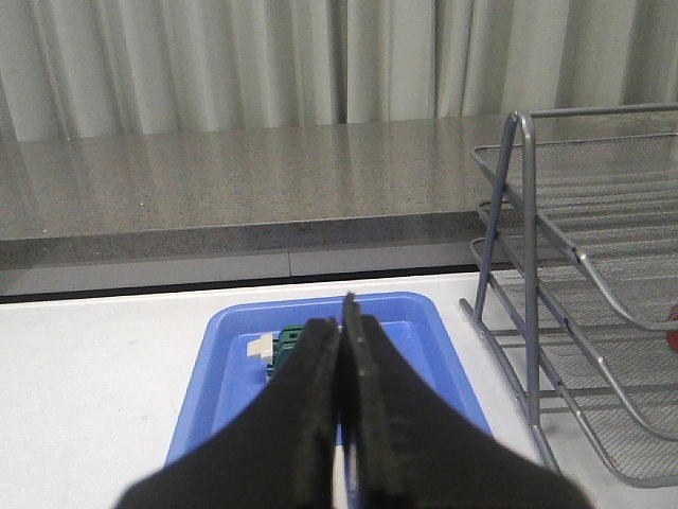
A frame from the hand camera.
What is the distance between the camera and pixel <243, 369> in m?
0.561 meters
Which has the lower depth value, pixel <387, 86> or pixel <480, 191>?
pixel <480, 191>
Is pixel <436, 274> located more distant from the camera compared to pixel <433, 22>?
no
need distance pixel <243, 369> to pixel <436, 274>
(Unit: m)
0.324 meters
